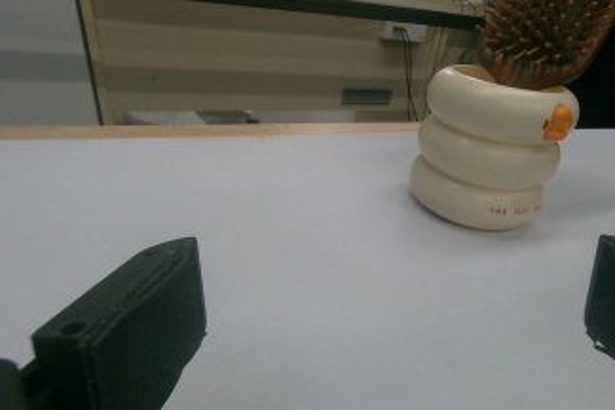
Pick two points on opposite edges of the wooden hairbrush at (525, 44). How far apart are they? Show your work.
True span ≈ 7.8 cm
Opposite edges: (479, 44), (600, 44)
Span in the image = 600 − 479 = 121 px
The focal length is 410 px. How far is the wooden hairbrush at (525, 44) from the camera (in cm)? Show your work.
Depth = focal length × true span ÷ span in the image = 410 × 7.8 ÷ 121 = 26.4 cm
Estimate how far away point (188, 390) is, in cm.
15.9
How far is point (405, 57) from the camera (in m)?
1.553
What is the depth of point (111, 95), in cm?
123.2
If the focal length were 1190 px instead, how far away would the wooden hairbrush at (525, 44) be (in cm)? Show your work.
Depth = focal length × true span ÷ span in the image = 1190 × 7.8 ÷ 121 = 76.7 cm
